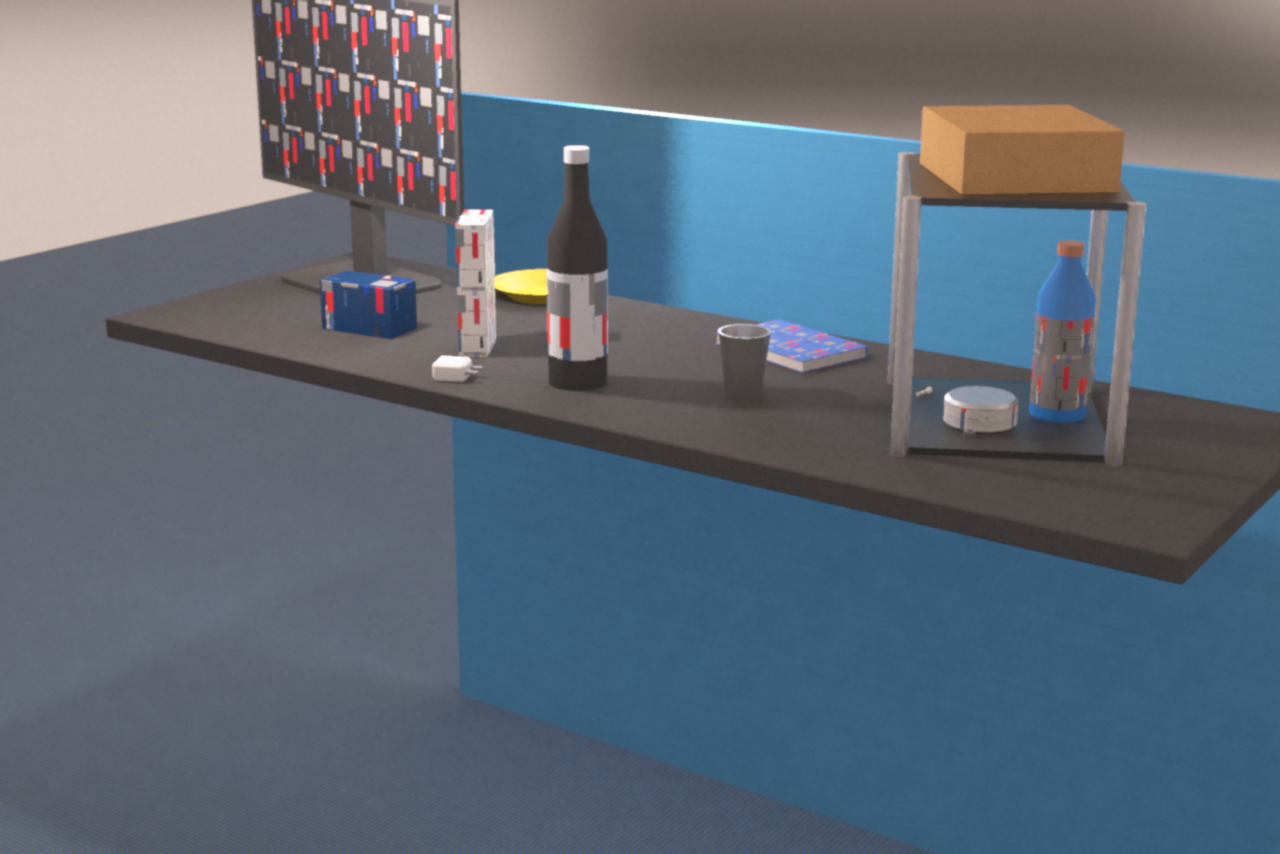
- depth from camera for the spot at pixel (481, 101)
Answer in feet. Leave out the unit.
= 10.3
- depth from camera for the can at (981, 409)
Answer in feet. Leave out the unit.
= 6.9
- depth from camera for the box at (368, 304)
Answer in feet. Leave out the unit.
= 8.3
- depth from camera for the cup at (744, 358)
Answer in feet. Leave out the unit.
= 7.4
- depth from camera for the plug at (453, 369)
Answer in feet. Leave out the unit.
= 7.7
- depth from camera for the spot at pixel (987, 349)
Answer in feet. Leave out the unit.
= 8.9
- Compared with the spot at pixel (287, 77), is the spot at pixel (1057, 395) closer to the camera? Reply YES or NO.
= YES.
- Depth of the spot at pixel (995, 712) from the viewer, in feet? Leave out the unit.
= 9.4
